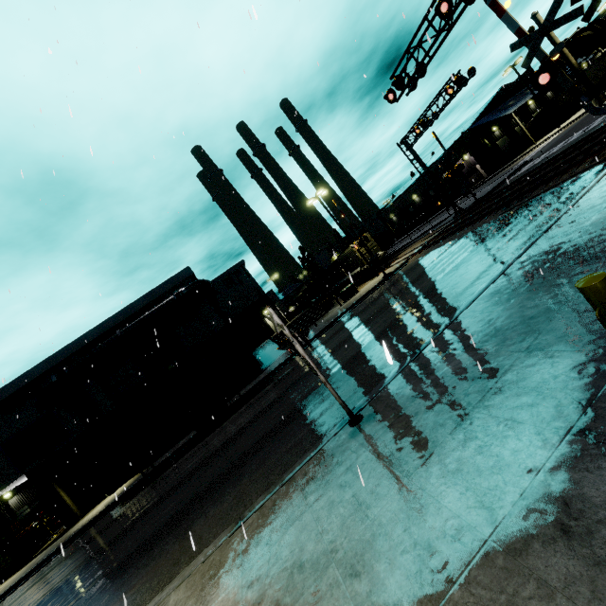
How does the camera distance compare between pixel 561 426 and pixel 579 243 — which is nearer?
pixel 561 426

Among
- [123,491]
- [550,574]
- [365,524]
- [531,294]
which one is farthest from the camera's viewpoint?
[123,491]

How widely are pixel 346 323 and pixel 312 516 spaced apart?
1543 centimetres

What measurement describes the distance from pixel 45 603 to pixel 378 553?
14482 mm

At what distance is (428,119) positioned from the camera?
85.0 feet

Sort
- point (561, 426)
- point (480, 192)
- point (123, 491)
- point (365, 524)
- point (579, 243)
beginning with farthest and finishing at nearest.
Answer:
1. point (480, 192)
2. point (123, 491)
3. point (579, 243)
4. point (365, 524)
5. point (561, 426)

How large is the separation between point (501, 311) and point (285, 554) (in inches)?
219

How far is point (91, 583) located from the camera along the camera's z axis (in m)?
9.13

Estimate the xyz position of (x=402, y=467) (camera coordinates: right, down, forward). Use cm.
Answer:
(132, 217, 400)

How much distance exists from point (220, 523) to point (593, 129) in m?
30.1

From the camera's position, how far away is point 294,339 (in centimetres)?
600

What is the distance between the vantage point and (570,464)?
2625 millimetres

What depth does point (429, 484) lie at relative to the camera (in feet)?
11.4

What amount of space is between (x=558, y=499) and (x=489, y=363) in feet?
8.20

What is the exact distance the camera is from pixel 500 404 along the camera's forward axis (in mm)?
3793

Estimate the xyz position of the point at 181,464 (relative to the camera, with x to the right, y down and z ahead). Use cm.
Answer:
(-632, 838, 1573)

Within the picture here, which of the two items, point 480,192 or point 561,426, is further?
point 480,192

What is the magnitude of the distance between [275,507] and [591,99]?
14.3m

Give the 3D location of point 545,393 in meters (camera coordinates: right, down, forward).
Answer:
(2.78, 1.04, 3.47)

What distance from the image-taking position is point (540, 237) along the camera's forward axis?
808 centimetres

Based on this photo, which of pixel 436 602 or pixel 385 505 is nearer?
pixel 436 602

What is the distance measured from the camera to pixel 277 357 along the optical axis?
26.8 metres

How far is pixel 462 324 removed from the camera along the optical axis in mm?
6633
